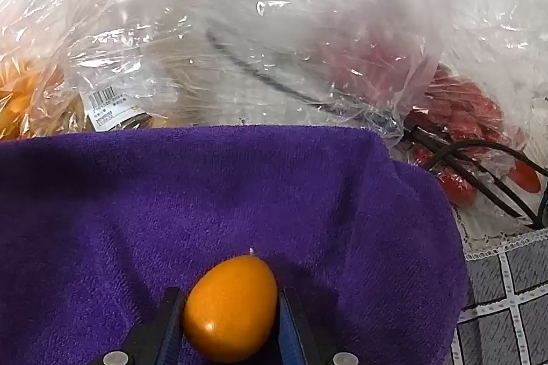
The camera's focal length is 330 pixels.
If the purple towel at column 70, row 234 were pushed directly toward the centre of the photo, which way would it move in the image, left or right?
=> right
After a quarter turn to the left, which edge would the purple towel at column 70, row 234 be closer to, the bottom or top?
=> bottom
